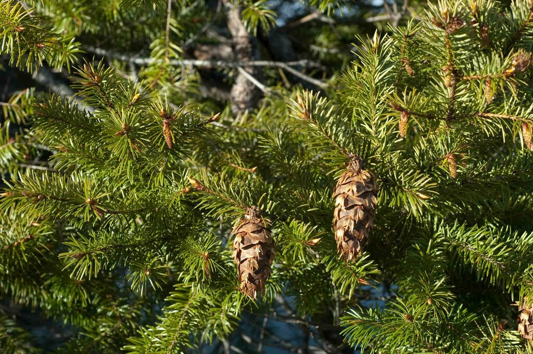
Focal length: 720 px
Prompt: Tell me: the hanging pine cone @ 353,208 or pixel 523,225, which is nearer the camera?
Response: the hanging pine cone @ 353,208

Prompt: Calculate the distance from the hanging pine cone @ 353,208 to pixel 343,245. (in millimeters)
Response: 27 millimeters

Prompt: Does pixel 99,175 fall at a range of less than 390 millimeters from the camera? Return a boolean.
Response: false

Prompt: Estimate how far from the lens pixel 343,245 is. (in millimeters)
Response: 512 millimeters

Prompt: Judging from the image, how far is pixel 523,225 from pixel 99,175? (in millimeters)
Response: 348 millimeters

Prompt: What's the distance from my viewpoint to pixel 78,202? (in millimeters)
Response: 534 millimeters

